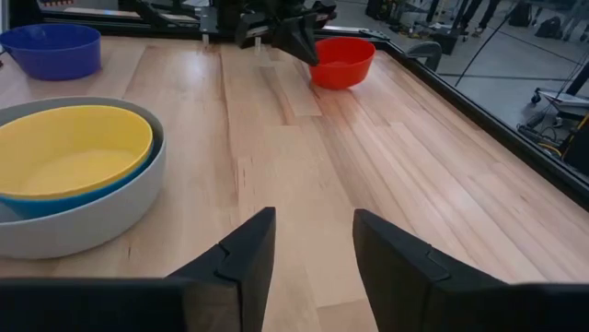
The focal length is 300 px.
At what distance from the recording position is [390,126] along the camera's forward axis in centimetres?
43.5

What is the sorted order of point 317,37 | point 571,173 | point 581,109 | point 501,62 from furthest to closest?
point 501,62, point 581,109, point 317,37, point 571,173

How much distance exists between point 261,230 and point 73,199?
18.0 centimetres

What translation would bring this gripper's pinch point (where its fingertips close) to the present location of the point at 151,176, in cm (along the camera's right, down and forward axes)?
(-11.8, -1.2, 11.9)

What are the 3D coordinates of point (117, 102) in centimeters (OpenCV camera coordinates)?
(-16.4, -6.2, 28.0)

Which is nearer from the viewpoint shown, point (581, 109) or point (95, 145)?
point (95, 145)

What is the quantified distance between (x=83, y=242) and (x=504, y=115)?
10.455ft

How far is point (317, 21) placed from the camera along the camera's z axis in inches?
20.17

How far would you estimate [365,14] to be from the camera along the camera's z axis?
459.1 cm

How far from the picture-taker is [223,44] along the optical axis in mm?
611

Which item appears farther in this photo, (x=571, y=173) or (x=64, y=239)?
(x=571, y=173)

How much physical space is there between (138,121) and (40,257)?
0.413 feet

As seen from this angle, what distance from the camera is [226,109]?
416 mm

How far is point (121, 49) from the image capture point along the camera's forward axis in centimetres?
53.5

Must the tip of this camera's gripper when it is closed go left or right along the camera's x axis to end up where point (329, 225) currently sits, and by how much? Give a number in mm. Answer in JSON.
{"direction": "right", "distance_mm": 24}

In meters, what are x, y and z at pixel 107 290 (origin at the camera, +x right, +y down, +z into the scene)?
(-0.021, 0.014, 0.034)

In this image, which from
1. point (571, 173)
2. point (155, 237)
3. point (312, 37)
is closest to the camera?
point (155, 237)

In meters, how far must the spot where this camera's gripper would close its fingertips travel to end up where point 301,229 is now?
0.17

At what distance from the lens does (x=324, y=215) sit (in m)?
0.29

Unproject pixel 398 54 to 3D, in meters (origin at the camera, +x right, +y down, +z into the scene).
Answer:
(0.240, -0.255, 0.670)

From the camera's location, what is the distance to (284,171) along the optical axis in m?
0.33

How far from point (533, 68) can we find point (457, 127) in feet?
14.62

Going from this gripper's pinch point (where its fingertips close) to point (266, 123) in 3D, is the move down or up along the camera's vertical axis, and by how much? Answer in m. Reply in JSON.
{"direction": "up", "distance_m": 0.079}

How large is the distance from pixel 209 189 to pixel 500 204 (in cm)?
31.7

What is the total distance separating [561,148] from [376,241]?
2652 mm

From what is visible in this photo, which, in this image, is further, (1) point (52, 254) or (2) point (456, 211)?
(2) point (456, 211)

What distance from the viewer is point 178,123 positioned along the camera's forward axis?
37.5 cm
